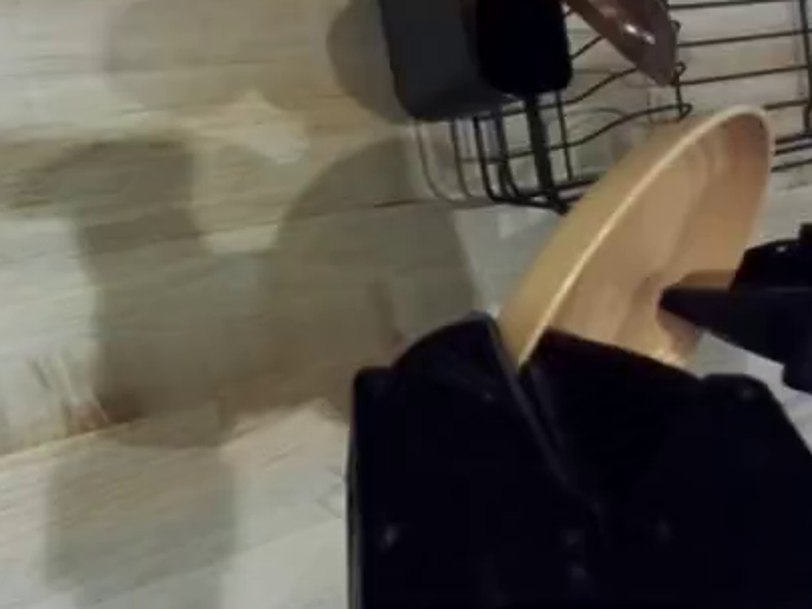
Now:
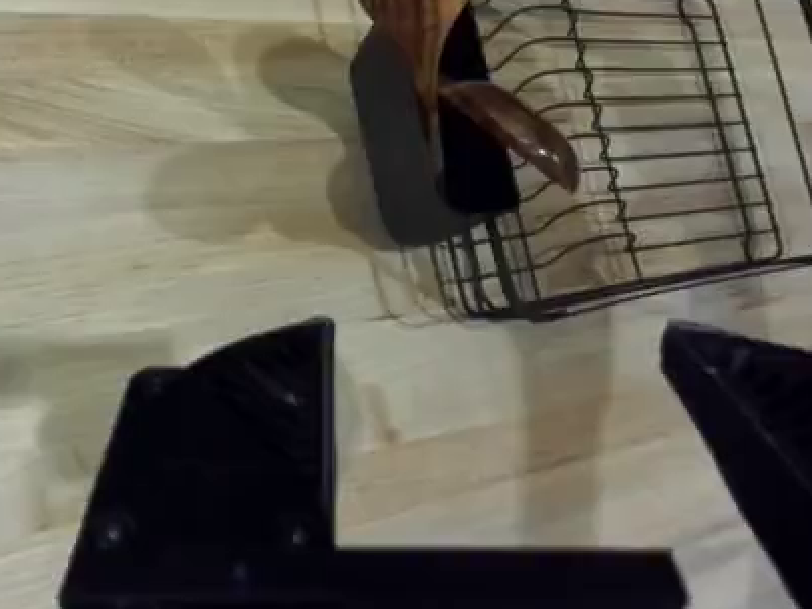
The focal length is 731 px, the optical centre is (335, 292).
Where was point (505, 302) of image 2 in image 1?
[535, 185]
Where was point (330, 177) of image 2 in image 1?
[332, 29]
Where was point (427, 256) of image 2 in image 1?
[445, 129]
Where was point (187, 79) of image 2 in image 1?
out of view
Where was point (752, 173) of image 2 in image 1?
out of view
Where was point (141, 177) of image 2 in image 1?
[96, 30]
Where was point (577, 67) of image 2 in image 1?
out of view
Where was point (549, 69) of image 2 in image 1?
out of view
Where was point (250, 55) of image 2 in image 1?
out of view
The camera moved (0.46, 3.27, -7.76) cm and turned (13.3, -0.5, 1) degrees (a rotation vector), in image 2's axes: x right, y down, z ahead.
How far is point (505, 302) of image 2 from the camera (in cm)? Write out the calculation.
Same point in image 1: (535, 185)
Lens distortion: small
With the camera's turn undone = (535, 185) rotated by (-13.3, 0.5, -1) degrees = (540, 352)
Parallax in y = 352 - 302 = 50 px
Pixels from centre = 352 - 292 = 60 px
Depth = (focal length * move down - pixels from centre * move ahead) / parallax = (731 * 3.27 - 60 * (-7.76)) / 50 = (2390.37 - (-465.6)) / 50 = 2855.97 / 50 = 57.1 cm
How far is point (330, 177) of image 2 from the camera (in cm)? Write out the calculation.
Same point in image 1: (332, 29)
Lens distortion: small
With the camera's turn undone = (332, 29) rotated by (-13.3, 0.5, -1) degrees = (335, 209)
Parallax in y = 209 - 177 = 32 px
Pixels from centre = 209 - 292 = -83 px
Depth = (focal length * move down - pixels from centre * move ahead) / parallax = (731 * 3.27 - (-83) * (-7.76)) / 32 = (2390.37 - 644.08) / 32 = 1746.29 / 32 = 54.6 cm
